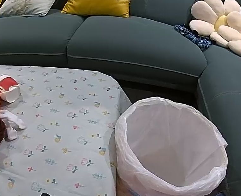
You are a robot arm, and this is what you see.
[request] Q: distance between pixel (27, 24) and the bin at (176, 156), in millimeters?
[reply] 1029 mm
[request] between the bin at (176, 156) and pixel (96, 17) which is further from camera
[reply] pixel (96, 17)
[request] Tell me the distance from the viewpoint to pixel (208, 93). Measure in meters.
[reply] 0.827 m
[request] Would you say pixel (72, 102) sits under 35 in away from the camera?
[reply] yes
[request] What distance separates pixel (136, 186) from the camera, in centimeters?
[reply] 33.5 cm
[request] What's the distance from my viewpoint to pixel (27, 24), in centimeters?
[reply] 99.6 cm
